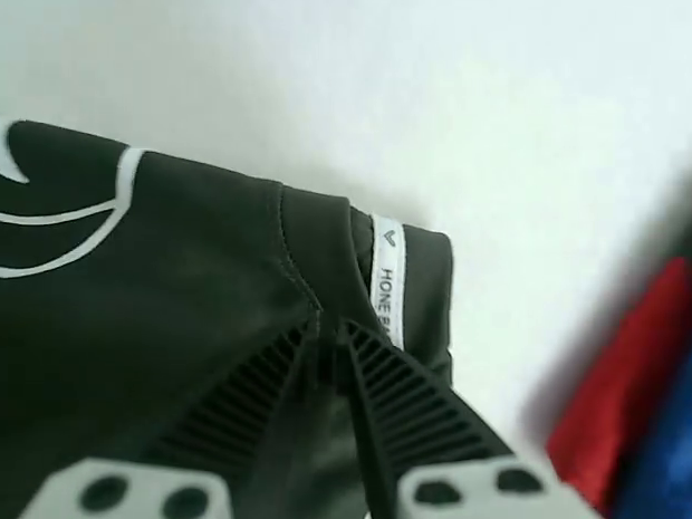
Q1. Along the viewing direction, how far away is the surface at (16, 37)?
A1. 6.5 in from the camera.

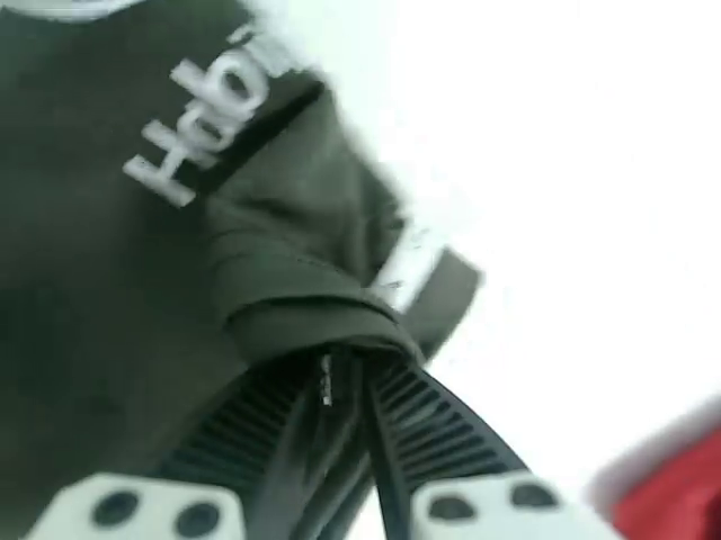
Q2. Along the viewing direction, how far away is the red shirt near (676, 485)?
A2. 6.6 in from the camera.

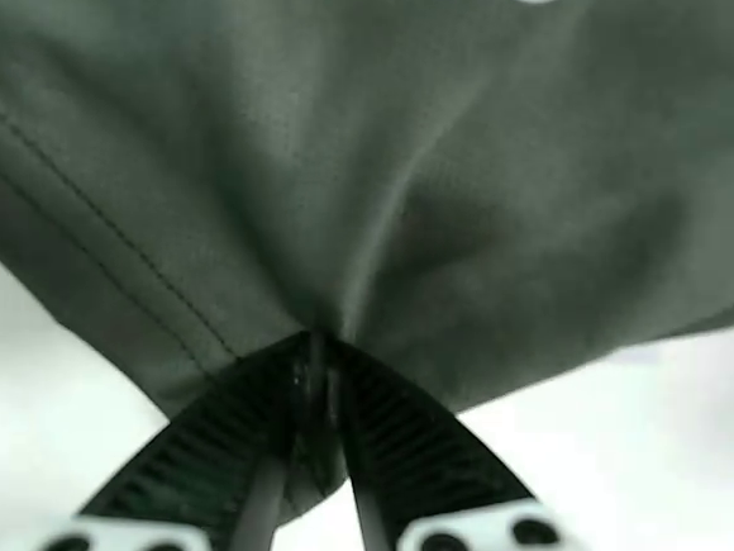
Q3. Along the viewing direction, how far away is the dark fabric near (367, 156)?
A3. 4.2 in from the camera.

